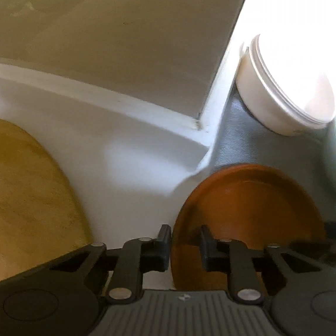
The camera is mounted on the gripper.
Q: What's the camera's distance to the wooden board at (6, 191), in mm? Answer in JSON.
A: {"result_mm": 158}
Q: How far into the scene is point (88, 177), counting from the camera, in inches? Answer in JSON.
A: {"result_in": 7.2}
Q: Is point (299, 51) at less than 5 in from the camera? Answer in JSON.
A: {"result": false}
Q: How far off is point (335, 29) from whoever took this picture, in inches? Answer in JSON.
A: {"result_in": 10.8}
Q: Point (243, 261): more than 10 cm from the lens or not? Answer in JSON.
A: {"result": false}
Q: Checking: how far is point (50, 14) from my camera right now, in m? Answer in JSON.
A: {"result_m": 0.091}
